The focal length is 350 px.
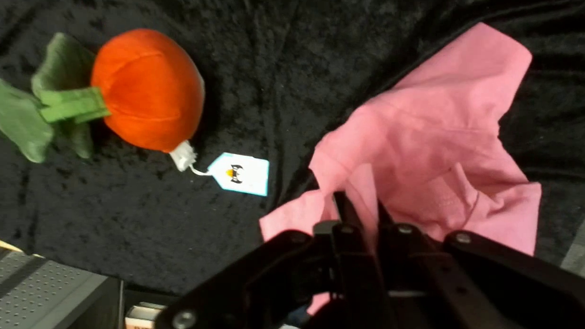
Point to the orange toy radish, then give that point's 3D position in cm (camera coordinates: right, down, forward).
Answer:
(149, 89), at (-9.4, -4.9, 22.7)

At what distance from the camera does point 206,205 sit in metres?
0.322

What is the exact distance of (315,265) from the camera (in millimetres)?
120

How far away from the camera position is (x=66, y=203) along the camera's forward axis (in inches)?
13.75

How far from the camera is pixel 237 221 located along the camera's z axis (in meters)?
0.321

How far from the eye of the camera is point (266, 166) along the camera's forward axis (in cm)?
29.5

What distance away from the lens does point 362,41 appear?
0.839 ft

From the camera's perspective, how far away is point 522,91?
0.810 ft

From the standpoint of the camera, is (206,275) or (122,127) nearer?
(122,127)

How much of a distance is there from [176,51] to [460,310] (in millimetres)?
229

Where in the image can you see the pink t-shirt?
[415,132]

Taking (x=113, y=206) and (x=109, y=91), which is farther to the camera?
(x=113, y=206)

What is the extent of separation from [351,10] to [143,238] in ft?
0.929

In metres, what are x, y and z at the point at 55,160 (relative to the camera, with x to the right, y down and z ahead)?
(-0.228, -0.003, 0.334)

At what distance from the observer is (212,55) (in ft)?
0.911

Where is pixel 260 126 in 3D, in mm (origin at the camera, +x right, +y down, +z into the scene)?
(-26, -32, 289)

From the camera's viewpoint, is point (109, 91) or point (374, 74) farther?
point (374, 74)

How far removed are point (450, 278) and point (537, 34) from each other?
21.9 centimetres

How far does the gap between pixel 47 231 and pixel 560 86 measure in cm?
47.7
